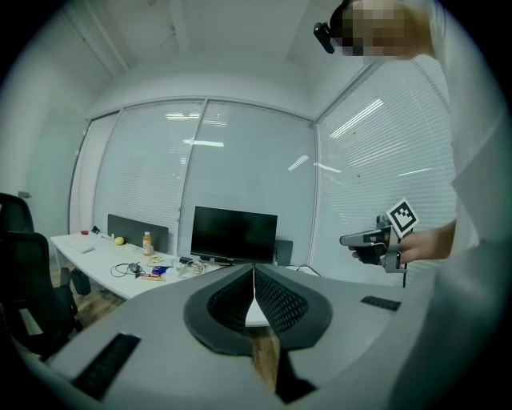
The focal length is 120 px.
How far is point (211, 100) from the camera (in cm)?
105.5
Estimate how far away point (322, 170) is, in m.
1.10
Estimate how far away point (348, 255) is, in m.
0.70
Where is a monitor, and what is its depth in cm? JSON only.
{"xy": [226, 234], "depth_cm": 83.8}
